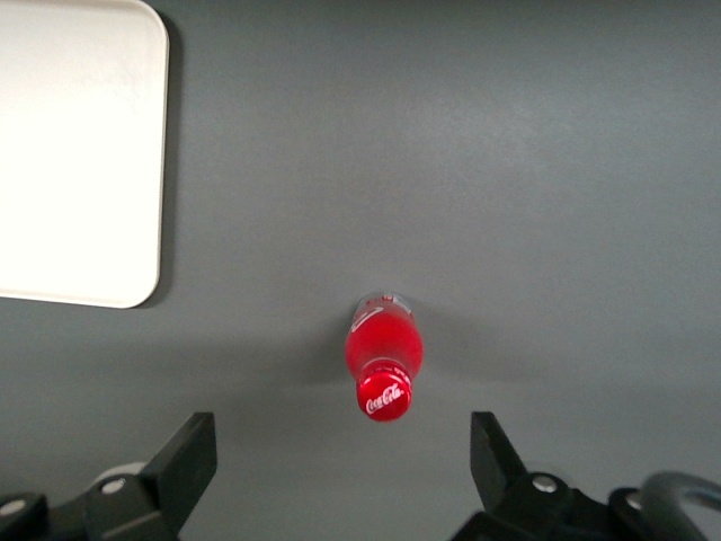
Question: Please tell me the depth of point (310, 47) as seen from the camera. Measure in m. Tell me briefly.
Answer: 0.367 metres from the camera.

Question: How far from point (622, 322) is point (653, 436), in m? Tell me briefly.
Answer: About 0.108 metres, straight-line.

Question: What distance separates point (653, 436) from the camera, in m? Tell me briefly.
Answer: Maybe 0.384 metres.

